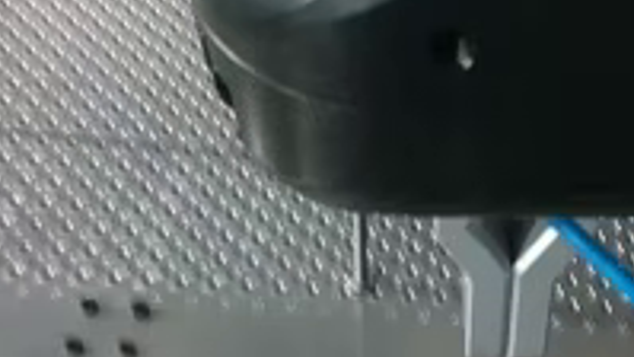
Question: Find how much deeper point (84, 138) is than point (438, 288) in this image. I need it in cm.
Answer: 11.6

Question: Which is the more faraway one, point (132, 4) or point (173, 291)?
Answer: point (132, 4)

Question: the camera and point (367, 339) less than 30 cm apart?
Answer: No.

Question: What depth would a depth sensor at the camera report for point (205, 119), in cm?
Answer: 71.2

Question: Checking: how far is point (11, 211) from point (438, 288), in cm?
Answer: 27.8

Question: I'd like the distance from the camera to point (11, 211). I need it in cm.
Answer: 64.9

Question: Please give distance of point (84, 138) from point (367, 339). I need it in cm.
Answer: 26.4

